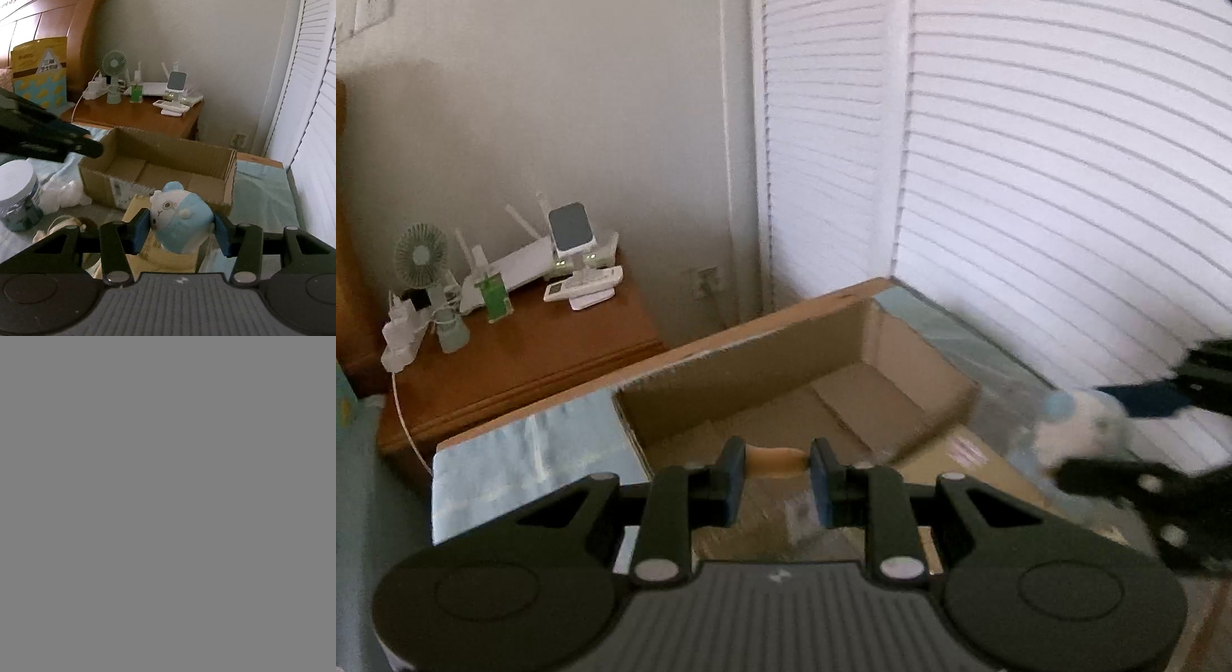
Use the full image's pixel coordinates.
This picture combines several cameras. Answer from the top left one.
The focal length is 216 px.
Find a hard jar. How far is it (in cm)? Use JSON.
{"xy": [12, 195], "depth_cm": 22.7}
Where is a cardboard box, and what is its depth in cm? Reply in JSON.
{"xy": [161, 166], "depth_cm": 41.1}
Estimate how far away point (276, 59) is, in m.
0.767
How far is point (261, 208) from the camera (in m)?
0.346
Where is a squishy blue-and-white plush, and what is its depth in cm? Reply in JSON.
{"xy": [181, 218], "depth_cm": 12.9}
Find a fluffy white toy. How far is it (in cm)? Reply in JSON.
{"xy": [62, 195], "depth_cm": 29.5}
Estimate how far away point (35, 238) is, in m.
0.222
